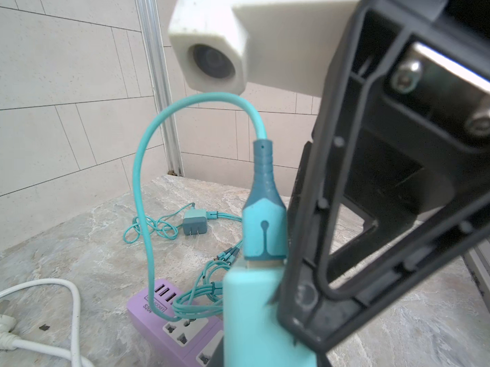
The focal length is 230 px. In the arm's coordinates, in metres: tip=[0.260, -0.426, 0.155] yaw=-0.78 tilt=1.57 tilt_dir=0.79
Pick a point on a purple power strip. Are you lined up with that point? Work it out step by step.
Purple power strip: pixel (167, 321)
Where the gripper would land, going straight down: (263, 345)
Gap right in the image ≈ -0.101 m
Gap up in the image ≈ 0.105 m
Image right, in the arm's axes = (cos(yaw), sin(yaw)) = (cos(-0.78), sin(-0.78)) = (0.711, -0.703)
Image up, in the arm's axes = (-sin(yaw), cos(yaw)) = (0.703, 0.711)
Move = gap right * image right + gap up * image up = -0.101 * (0.711, -0.703) + 0.105 * (0.703, 0.711) = (0.002, 0.146) m
New position = tip + move = (0.260, -0.426) + (0.002, 0.146) = (0.262, -0.280) m
Length of the move = sqrt(0.002^2 + 0.146^2) = 0.146 m
Lined up (within 0.02 m)? 0.146 >= 0.02, so no
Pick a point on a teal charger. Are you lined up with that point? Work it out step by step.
Teal charger: pixel (260, 332)
Where the gripper would land, going straight down: (263, 345)
Gap right in the image ≈ 0.000 m
Gap up in the image ≈ -0.016 m, ignoring height (the point only appears above the landing spot because of the viewpoint)
Image right, in the arm's axes = (cos(yaw), sin(yaw)) = (cos(-0.78), sin(-0.78)) = (0.711, -0.703)
Image up, in the arm's axes = (-sin(yaw), cos(yaw)) = (0.703, 0.711)
Move = gap right * image right + gap up * image up = 0.000 * (0.711, -0.703) + (-0.016) * (0.703, 0.711) = (-0.011, -0.011) m
New position = tip + move = (0.260, -0.426) + (-0.011, -0.011) = (0.249, -0.437) m
Length of the move = sqrt((-0.011)^2 + (-0.011)^2) = 0.016 m
Lined up (within 0.02 m)? 0.016 < 0.02, so yes
